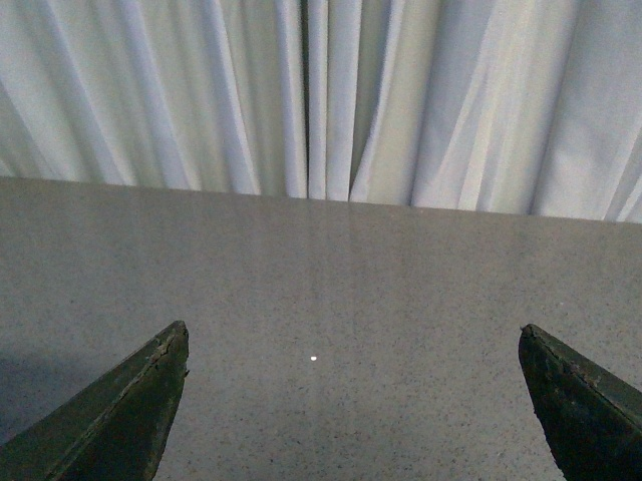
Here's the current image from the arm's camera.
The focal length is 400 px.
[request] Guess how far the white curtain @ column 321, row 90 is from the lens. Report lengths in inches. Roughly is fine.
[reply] It's about 23 in away.
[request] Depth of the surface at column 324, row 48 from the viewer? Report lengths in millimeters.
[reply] I'd estimate 545 mm.
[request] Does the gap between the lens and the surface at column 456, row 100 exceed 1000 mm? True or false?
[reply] False
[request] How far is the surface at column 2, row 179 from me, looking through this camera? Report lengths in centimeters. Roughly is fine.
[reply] Approximately 80 cm.
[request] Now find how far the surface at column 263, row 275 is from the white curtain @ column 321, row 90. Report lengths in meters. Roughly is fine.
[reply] roughly 0.28 m
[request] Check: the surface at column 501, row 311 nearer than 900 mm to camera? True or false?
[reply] True
